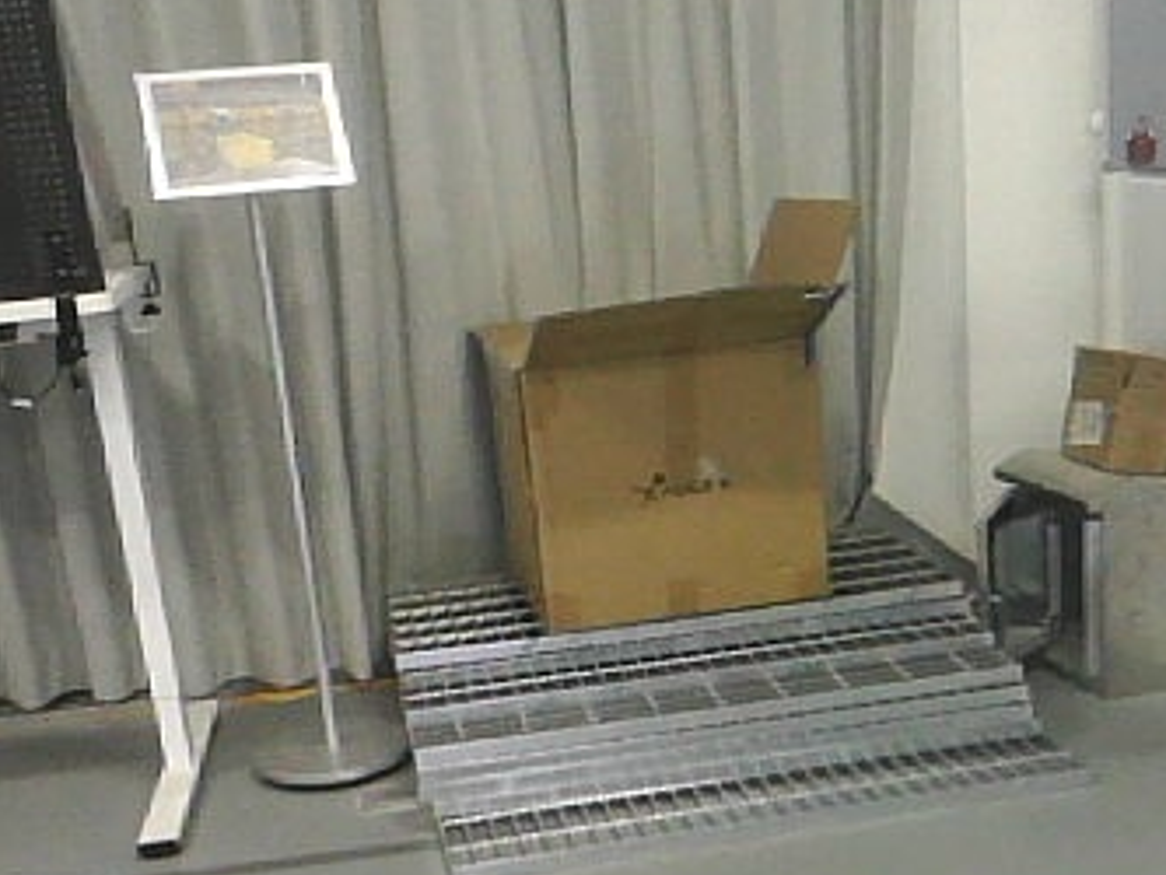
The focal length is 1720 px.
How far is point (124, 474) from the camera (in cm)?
272.9
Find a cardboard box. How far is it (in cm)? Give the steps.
Position in the image: (1129, 397)
Endpoints: (1116, 471), (1133, 353)
Size in pixels = sqrt((1133 - 1116)**2 + (471 - 353)**2) = 119 px
Real size ~ 19.6 cm
Depth = focal length * real size / size in pixels = 1720 * 19.6 / 119 = 283.3 cm
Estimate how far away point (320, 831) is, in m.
2.65
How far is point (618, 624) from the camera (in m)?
2.82
